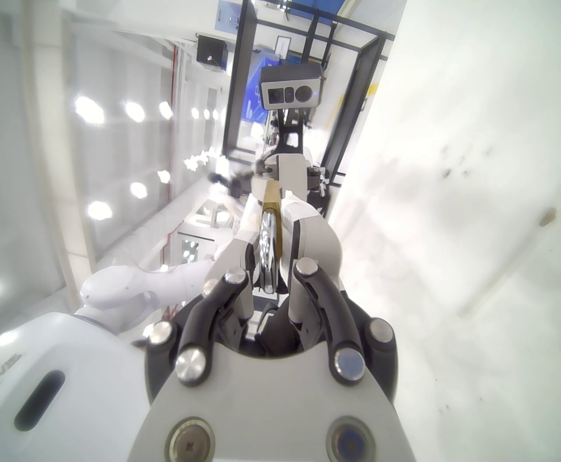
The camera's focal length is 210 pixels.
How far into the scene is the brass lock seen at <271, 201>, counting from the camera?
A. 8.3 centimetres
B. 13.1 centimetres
B
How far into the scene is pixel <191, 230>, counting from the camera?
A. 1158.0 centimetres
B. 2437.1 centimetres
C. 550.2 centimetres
C
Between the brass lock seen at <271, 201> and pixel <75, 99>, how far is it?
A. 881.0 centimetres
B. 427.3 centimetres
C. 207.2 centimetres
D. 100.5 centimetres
B
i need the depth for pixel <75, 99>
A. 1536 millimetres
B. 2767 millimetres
B
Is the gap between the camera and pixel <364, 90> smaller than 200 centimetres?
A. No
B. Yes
B
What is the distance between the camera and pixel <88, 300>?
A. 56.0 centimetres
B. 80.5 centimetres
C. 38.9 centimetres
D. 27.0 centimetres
C
